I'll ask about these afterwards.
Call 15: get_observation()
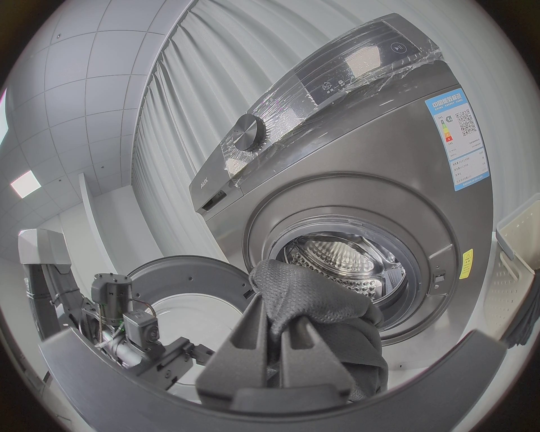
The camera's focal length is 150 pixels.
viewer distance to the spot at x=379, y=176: 151 millimeters.
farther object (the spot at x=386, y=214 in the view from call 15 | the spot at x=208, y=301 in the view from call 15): The spot at x=208, y=301 in the view from call 15.
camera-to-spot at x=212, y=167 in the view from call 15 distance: 306 millimeters.
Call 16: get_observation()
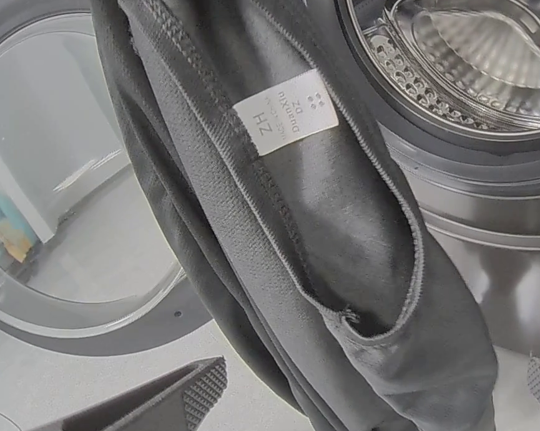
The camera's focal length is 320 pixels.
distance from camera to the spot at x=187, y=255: 193 millimeters.
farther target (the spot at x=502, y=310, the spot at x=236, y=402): The spot at x=236, y=402.
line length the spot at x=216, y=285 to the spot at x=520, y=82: 510 millimeters.
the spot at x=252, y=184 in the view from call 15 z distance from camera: 259 millimeters.
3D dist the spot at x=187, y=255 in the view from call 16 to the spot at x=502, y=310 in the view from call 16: 359 millimeters.
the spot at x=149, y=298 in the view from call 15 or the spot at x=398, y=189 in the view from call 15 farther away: The spot at x=149, y=298 in the view from call 15.
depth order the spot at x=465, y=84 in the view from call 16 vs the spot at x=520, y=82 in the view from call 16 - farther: The spot at x=465, y=84 in the view from call 16.
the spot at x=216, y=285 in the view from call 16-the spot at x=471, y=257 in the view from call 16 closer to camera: The spot at x=216, y=285 in the view from call 16.
